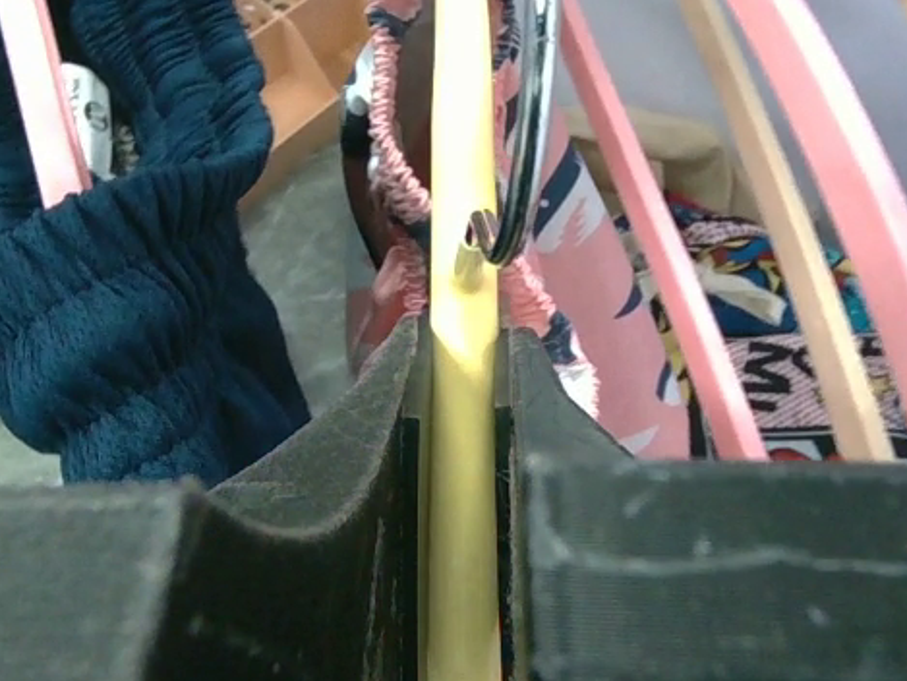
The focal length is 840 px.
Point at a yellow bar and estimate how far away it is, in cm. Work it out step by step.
Location: (463, 316)
Edges: (430, 308), (497, 308)
Apparent span = 497 - 430 = 67 px
True span ≈ 1.1 cm
Depth = focal length * true span / apparent span = 840 * 1.1 / 67 = 13.8 cm
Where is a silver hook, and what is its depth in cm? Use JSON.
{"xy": [492, 235], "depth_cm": 14.0}
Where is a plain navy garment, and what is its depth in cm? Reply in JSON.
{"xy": [99, 335], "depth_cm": 18.4}
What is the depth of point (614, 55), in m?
0.65
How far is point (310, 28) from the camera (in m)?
0.68
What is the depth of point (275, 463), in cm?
8.5
